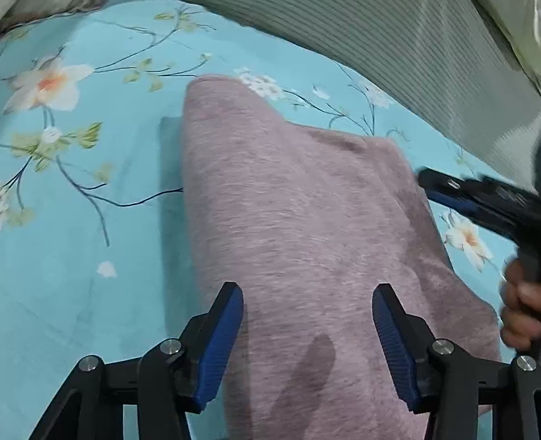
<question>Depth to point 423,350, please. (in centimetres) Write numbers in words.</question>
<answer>eight centimetres</answer>
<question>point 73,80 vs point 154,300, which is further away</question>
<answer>point 73,80</answer>
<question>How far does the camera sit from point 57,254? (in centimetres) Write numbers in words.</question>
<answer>sixteen centimetres</answer>
